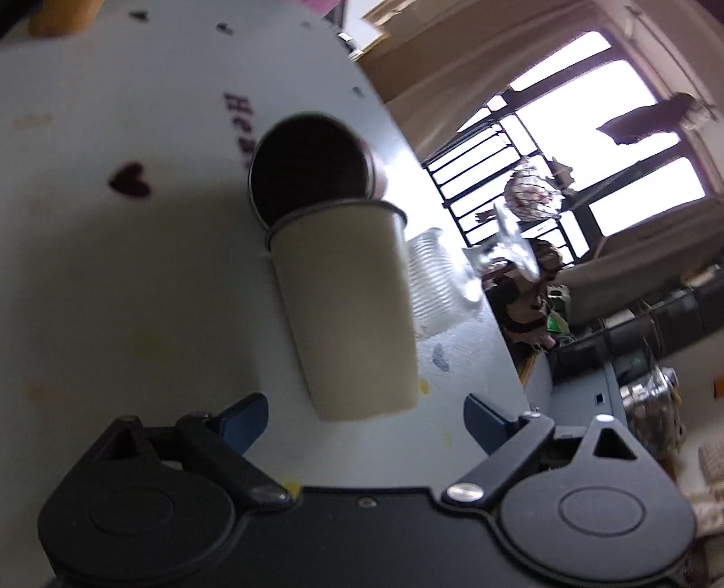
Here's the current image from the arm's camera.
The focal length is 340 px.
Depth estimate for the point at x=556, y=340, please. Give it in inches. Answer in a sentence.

From the viewpoint of this photo, the point at x=556, y=340 is 67.1 inches away.

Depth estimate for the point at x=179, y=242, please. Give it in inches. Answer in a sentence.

From the viewpoint of this photo, the point at x=179, y=242 is 6.2 inches away.

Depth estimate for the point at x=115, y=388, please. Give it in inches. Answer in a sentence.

From the viewpoint of this photo, the point at x=115, y=388 is 4.3 inches away.

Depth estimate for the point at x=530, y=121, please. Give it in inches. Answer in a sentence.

From the viewpoint of this photo, the point at x=530, y=121 is 78.8 inches away.

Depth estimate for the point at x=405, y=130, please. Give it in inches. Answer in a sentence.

From the viewpoint of this photo, the point at x=405, y=130 is 90.6 inches away.

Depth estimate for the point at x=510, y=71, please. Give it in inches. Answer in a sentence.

From the viewpoint of this photo, the point at x=510, y=71 is 71.1 inches away.

